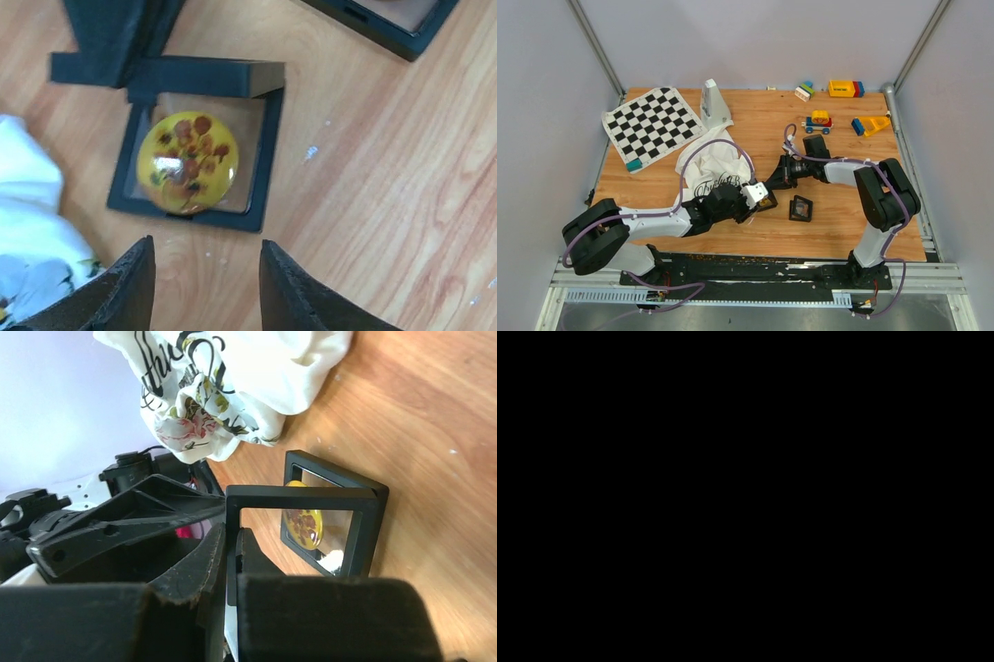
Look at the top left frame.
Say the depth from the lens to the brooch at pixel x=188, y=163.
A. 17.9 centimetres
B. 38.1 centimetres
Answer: A
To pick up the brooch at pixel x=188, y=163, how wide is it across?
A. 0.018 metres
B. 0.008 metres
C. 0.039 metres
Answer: C
